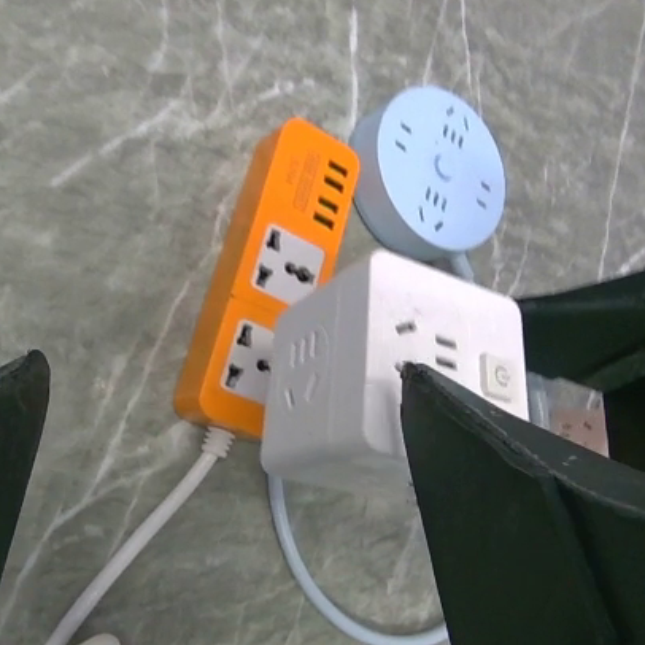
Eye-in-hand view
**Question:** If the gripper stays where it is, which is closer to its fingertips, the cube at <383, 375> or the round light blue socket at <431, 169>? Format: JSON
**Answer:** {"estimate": "cube"}

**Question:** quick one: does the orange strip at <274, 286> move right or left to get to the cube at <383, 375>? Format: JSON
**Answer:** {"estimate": "right"}

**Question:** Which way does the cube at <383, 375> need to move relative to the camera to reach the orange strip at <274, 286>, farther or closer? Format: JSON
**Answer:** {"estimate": "farther"}

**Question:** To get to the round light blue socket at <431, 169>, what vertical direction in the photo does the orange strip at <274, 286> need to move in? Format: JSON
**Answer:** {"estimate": "up"}

